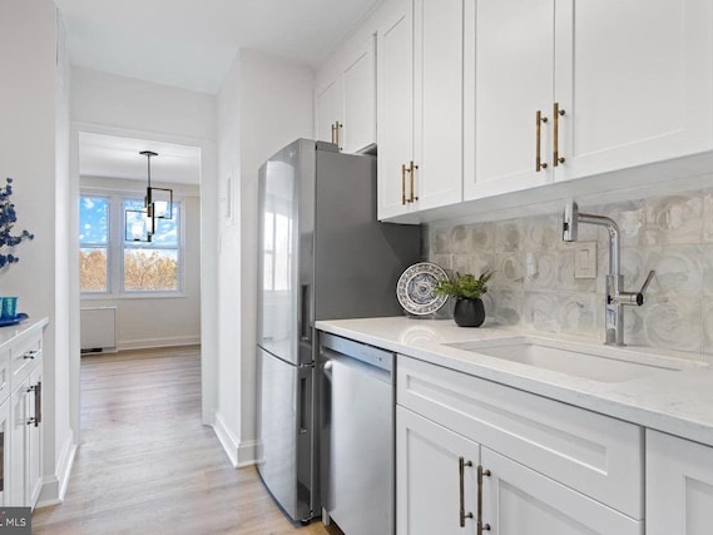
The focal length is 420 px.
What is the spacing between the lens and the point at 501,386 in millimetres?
1055

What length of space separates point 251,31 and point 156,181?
176 inches

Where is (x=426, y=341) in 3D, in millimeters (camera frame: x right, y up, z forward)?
(245, -259, 1477)

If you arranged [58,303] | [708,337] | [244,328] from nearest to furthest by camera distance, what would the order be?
[708,337]
[58,303]
[244,328]

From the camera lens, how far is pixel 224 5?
219 cm

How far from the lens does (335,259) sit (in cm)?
206

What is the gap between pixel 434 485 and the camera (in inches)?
50.9

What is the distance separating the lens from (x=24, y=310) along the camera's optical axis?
2.06 m

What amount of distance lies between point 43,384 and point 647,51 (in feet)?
8.98

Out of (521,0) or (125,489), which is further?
(125,489)

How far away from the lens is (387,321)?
2038 mm

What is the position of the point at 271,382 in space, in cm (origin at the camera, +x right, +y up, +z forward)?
(-47, -64, 231)

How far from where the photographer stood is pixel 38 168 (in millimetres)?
2071

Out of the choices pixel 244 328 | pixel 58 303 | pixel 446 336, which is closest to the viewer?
pixel 446 336

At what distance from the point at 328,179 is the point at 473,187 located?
755 millimetres

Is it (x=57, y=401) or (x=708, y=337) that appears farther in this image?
(x=57, y=401)

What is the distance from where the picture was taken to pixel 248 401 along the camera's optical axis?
2591mm

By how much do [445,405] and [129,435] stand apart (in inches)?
105

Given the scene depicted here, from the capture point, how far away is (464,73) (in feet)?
5.23

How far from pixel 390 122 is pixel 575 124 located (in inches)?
39.0

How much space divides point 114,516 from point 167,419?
4.43ft

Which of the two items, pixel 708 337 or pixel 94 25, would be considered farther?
pixel 94 25

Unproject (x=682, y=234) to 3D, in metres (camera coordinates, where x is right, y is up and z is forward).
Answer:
(0.96, 0.10, 1.27)
